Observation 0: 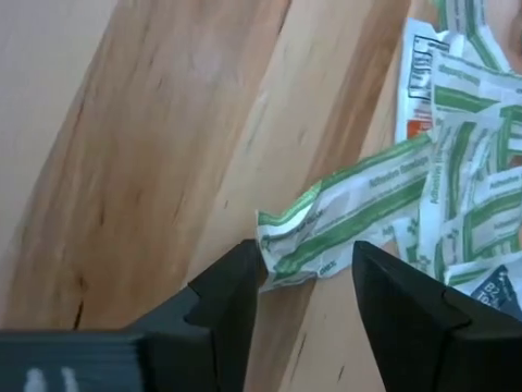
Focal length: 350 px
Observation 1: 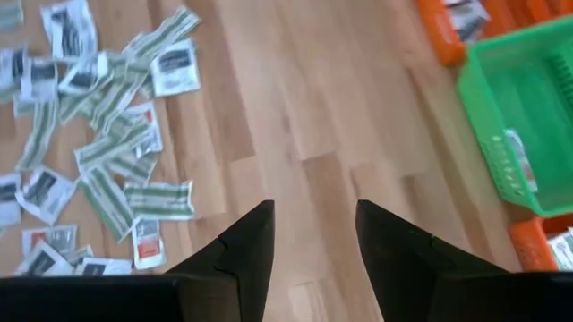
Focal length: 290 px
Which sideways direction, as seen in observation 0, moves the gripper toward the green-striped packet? Right.
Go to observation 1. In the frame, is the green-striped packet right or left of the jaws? Left.
